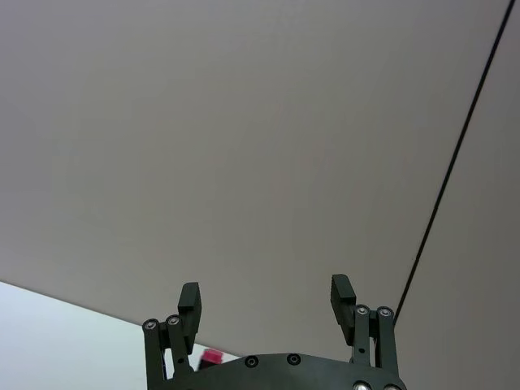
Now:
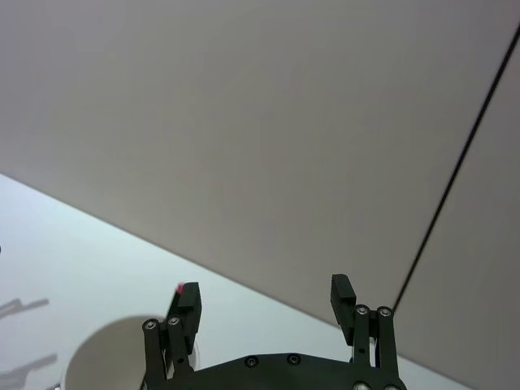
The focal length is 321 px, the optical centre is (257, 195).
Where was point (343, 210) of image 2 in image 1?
[333, 251]
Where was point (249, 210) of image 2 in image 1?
[228, 258]
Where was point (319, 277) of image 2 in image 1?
[305, 326]
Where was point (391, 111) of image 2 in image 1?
[381, 155]
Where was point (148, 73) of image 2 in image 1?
[114, 108]
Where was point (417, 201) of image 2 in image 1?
[404, 239]
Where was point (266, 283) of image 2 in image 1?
[242, 340]
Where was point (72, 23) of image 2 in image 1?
[13, 46]
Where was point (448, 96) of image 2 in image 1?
[429, 143]
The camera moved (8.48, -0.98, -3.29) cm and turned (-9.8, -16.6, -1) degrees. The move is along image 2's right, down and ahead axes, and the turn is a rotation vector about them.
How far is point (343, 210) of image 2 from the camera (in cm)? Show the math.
Match in image 1: (333, 251)
Lens distortion: small
Without the rotation = (333, 251) rotated by (9.8, 16.6, 1) degrees = (439, 201)
Parallax in x = 439 - 343 = 96 px
Pixels from centre = 439 - 257 = 182 px
Depth = (focal length * move right - pixels from centre * move ahead) / parallax = (321 * 8.48 - 182 * (-3.29)) / 96 = (2722.08 - (-598.78)) / 96 = 3320.86 / 96 = 34.6 cm
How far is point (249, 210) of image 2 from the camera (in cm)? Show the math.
Match in image 1: (228, 258)
Lens distortion: small
Without the rotation = (228, 258) rotated by (9.8, 16.6, 1) degrees = (321, 203)
Parallax in x = 321 - 249 = 72 px
Pixels from centre = 321 - 257 = 64 px
Depth = (focal length * move right - pixels from centre * move ahead) / parallax = (321 * 8.48 - 64 * (-3.29)) / 72 = (2722.08 - (-210.56)) / 72 = 2932.64 / 72 = 40.7 cm
